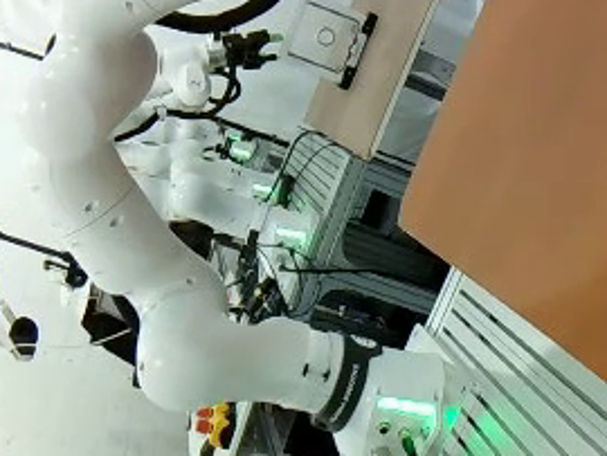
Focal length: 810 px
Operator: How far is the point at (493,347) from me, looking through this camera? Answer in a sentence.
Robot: That's 37.7 in.
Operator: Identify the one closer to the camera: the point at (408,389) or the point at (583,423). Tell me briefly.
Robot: The point at (583,423), I think.
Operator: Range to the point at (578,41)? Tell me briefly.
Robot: Maybe 35.7 in.
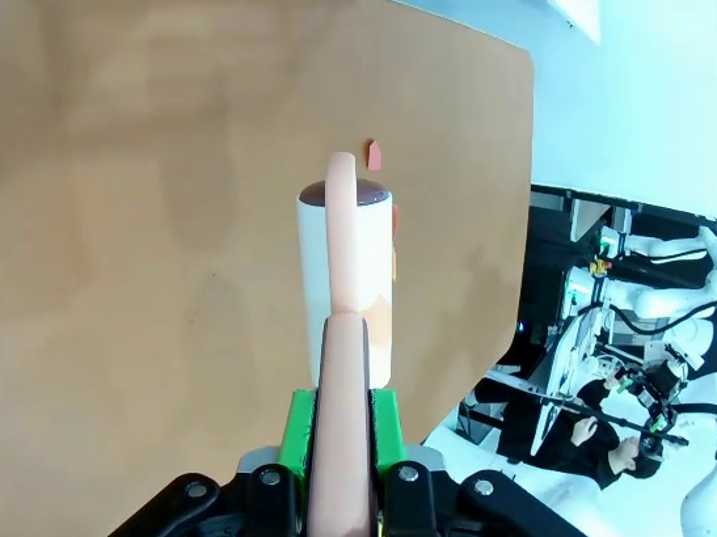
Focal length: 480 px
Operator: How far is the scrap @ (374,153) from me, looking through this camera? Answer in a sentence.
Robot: That's 17.2 in.
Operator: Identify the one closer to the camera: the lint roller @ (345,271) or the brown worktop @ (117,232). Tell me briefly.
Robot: The lint roller, I think.
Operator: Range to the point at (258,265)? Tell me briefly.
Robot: Maybe 14.0 in.
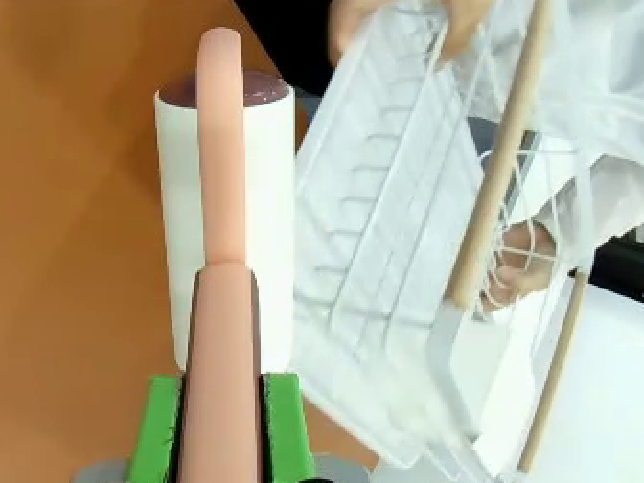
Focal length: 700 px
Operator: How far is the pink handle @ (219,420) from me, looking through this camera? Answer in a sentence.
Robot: That's 5.0 in.
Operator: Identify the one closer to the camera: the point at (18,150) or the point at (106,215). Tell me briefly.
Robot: The point at (18,150), I think.
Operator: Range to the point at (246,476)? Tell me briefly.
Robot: Maybe 4.7 in.
